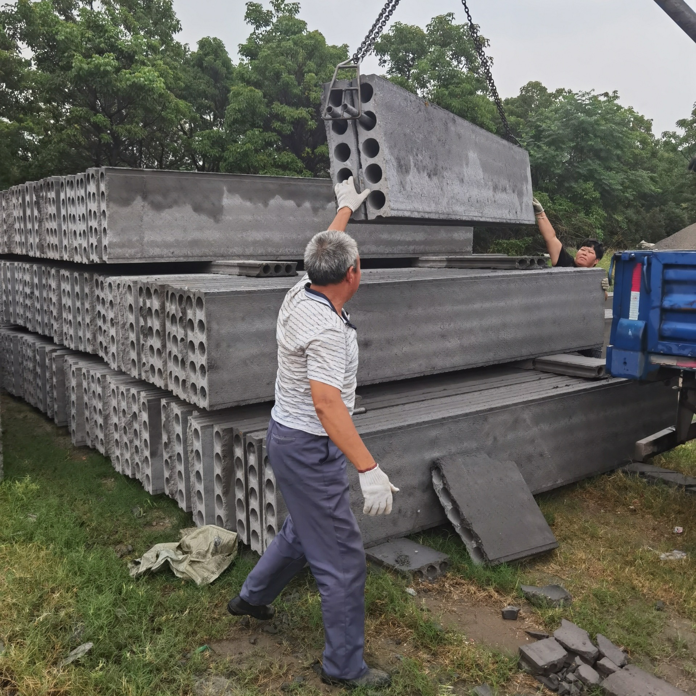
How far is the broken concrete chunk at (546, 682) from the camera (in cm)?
323.6
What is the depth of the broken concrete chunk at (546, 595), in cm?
396.5
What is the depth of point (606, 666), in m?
3.258
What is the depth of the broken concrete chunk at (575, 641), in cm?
340.8
